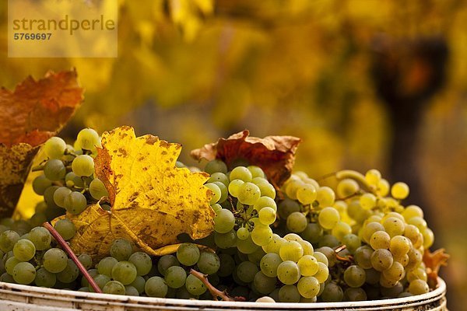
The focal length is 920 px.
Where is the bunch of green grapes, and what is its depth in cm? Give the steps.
Pixel: (359, 235)
Edges: (288, 180), (428, 288)
Size in pixels = sqrt((428 - 288)^2 + (288 - 180)^2) = 177 px
Real size: about 11.8 cm
Distance from the camera = focal length * real size / size in pixels = 920 * 11.8 / 177 = 61.3 cm
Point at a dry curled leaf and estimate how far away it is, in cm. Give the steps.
Pixel: (142, 197)
Edges: (71, 220), (206, 175)
Size in pixels = sqrt((206 - 71)^2 + (220 - 175)^2) = 142 px
Real size: about 8.7 cm
Distance from the camera = focal length * real size / size in pixels = 920 * 8.7 / 142 = 56.4 cm
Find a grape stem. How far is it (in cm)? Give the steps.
Pixel: (71, 256)
Edges: (46, 222), (100, 292)
Size in pixels = sqrt((100 - 46)^2 + (292 - 222)^2) = 88 px
Real size: about 5.3 cm
Distance from the camera = focal length * real size / size in pixels = 920 * 5.3 / 88 = 55.4 cm
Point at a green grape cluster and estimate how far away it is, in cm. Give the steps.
Pixel: (68, 176)
Edges: (50, 219), (88, 128)
Size in pixels = sqrt((88 - 50)^2 + (219 - 128)^2) = 99 px
Real size: about 6.4 cm
Distance from the camera = focal length * real size / size in pixels = 920 * 6.4 / 99 = 59.5 cm
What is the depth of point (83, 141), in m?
0.605
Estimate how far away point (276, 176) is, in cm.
63.4
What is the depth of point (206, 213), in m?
0.558
